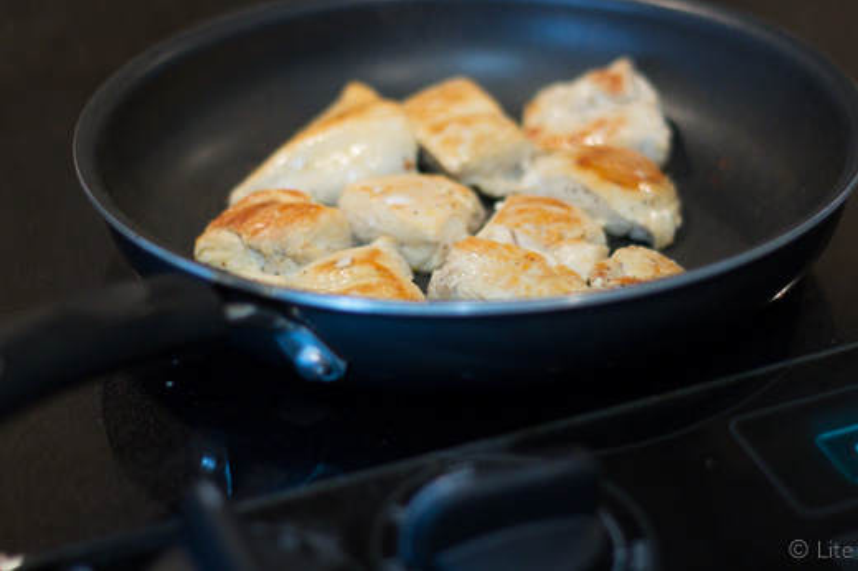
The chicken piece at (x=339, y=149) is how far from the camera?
21.4 in.
